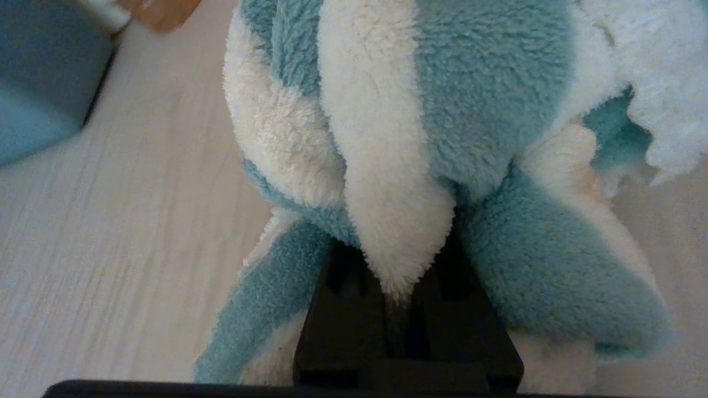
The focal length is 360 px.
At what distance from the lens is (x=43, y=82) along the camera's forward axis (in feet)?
1.27

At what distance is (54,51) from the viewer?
0.41 meters

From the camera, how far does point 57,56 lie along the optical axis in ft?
1.34

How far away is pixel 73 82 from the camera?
412 mm

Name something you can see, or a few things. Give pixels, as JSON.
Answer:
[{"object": "cloth", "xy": [442, 121]}]
